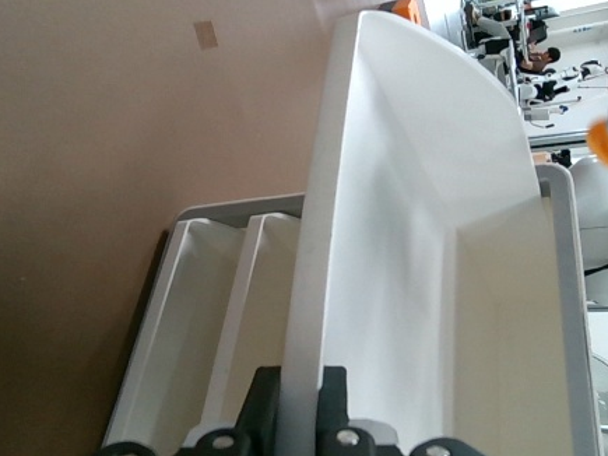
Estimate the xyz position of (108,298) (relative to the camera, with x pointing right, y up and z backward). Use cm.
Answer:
(-12.8, -4.6, -36.7)

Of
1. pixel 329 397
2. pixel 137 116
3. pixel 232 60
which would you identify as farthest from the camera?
pixel 232 60

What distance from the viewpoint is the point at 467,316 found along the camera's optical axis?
1.071 ft

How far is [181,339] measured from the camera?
1.267 feet

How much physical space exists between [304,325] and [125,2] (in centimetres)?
33.8

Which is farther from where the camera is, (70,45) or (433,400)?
(70,45)

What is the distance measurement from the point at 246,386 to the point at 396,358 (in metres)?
0.126

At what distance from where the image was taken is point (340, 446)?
0.118 m

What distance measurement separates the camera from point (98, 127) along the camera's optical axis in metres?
0.368

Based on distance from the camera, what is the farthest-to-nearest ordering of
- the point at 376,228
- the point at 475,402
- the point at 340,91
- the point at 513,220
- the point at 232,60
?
1. the point at 232,60
2. the point at 513,220
3. the point at 475,402
4. the point at 376,228
5. the point at 340,91

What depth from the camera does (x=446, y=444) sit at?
11.3cm

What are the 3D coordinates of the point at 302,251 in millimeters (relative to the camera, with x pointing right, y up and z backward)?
(0, -7, -168)

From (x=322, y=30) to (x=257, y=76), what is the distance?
0.219m

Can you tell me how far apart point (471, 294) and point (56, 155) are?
0.885ft

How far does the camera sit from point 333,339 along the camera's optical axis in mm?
207

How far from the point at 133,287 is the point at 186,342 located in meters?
0.053

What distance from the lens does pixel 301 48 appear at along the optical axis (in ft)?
2.184

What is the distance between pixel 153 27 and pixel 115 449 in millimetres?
377

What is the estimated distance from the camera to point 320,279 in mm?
161

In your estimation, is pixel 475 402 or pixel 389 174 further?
pixel 475 402

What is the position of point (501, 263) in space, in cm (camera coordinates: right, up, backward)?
(12.3, -2.2, -33.2)

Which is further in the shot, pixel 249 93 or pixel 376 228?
pixel 249 93

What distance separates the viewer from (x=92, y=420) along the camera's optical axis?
0.349 metres
